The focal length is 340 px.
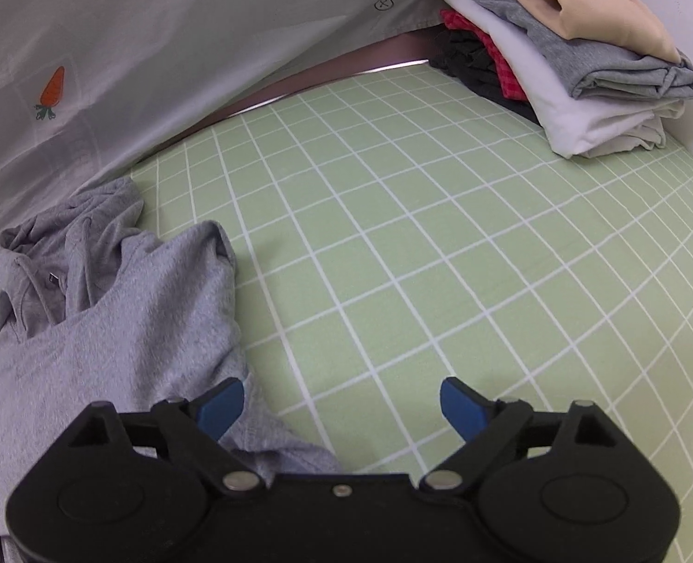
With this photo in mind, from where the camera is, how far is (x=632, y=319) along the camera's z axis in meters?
0.17

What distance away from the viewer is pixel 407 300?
207 millimetres

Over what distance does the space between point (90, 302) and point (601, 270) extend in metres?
0.38

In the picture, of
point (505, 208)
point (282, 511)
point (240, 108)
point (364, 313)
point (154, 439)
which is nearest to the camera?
point (282, 511)

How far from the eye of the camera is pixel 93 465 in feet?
0.15

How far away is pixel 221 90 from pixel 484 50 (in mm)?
317

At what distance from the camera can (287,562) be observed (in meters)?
0.04

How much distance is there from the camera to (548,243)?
0.716 feet

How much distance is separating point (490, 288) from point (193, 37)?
38.0cm

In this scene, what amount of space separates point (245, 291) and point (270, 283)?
18mm

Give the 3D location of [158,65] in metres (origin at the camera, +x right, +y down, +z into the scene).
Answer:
(-0.207, -0.242, 0.286)

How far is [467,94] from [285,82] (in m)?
0.23

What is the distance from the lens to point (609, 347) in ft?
0.55

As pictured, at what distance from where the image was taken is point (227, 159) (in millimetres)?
326

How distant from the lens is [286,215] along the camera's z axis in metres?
0.26

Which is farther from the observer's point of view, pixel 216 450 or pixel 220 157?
pixel 220 157

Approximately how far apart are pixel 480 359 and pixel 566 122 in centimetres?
24.0

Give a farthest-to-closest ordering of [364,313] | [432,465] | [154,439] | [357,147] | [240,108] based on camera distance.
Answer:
[240,108], [357,147], [364,313], [432,465], [154,439]

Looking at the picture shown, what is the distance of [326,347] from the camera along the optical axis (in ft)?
0.64

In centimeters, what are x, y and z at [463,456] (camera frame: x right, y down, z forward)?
(2.4, 3.6, 6.1)

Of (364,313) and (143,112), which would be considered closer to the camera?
(364,313)

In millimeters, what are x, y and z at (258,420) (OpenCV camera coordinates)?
(-42, 66, 152)

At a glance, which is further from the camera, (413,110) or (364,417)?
(413,110)
